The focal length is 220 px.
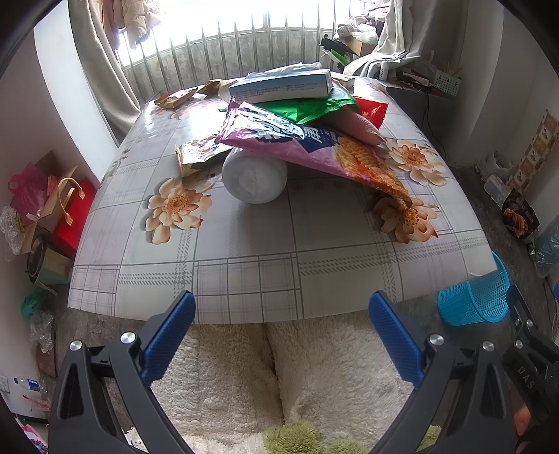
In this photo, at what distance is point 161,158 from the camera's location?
30.1 cm

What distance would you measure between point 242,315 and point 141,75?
2.431 meters

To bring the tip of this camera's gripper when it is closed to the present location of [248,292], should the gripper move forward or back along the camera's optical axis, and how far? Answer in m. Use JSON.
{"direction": "forward", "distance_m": 0.054}

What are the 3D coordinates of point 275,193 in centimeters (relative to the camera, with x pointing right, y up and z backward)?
(-0.5, 4.3, -21.5)

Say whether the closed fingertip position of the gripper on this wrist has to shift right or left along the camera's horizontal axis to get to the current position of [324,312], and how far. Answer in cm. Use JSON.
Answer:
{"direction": "right", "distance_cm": 3.9}

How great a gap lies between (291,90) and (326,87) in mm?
42

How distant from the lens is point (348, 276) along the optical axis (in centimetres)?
18.8

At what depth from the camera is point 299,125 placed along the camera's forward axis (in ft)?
0.626

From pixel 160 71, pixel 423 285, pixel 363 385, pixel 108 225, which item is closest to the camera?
pixel 363 385

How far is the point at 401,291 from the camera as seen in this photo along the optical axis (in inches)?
7.11

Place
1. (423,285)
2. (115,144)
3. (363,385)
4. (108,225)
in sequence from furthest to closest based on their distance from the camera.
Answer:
(115,144), (108,225), (423,285), (363,385)

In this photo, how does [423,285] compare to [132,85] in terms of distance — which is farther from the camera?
[132,85]

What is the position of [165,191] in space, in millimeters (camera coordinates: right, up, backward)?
(-155, 60, -257)

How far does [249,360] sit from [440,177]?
35.8 cm

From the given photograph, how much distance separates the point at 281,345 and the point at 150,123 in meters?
0.524

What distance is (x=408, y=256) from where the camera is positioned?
193 mm

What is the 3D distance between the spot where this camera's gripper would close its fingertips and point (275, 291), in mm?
56

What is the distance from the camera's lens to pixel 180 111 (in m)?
0.407

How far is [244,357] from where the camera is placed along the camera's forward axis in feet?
0.634

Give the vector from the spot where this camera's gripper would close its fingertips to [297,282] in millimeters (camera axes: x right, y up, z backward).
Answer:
(16, -7, -57)

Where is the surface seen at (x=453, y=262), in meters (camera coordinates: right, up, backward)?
(0.198, -0.031, -0.186)

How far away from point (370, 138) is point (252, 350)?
28.8 centimetres

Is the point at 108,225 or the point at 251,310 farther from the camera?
the point at 108,225

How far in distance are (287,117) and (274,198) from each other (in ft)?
0.300

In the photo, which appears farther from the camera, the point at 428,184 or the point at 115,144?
the point at 115,144

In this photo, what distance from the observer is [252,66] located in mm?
1581

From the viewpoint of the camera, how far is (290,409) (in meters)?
0.161
